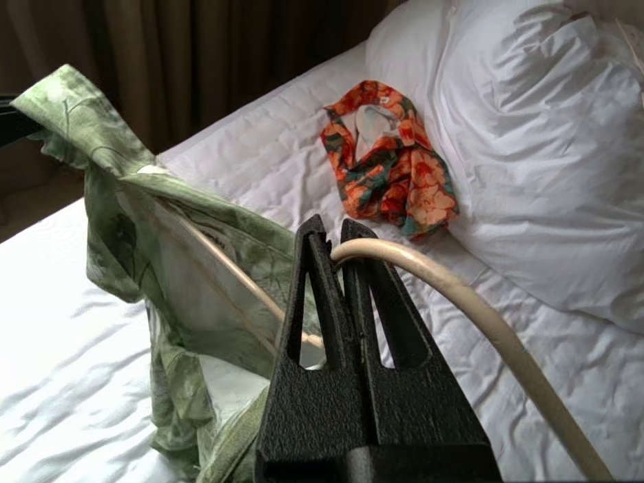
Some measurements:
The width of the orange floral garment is 22 cm.
